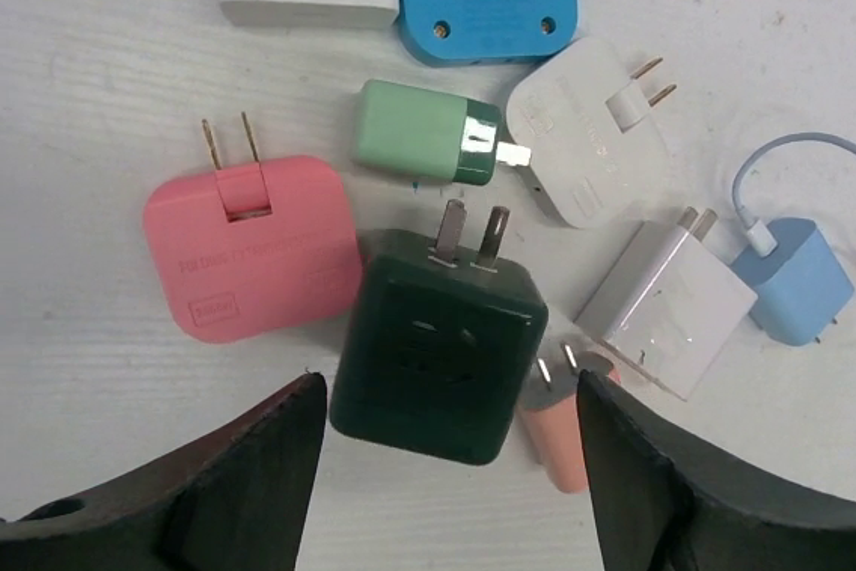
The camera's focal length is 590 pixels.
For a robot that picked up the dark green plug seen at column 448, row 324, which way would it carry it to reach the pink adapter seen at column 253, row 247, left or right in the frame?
Left
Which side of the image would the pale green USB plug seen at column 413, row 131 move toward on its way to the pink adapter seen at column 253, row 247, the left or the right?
Left
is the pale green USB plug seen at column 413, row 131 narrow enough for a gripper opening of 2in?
Yes
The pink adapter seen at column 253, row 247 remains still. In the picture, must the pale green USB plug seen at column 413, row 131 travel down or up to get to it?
Down
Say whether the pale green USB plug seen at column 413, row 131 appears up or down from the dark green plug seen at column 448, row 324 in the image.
Up
